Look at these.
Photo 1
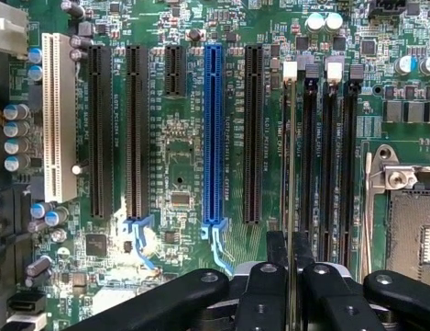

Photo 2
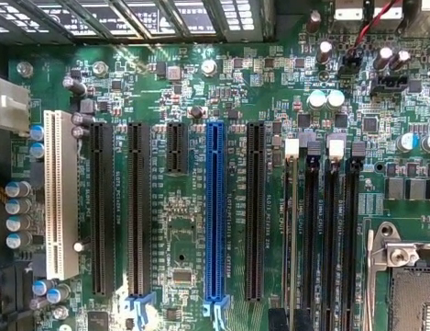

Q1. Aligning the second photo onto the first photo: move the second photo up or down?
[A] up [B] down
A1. A

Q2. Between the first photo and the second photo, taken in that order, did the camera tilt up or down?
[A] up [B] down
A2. A

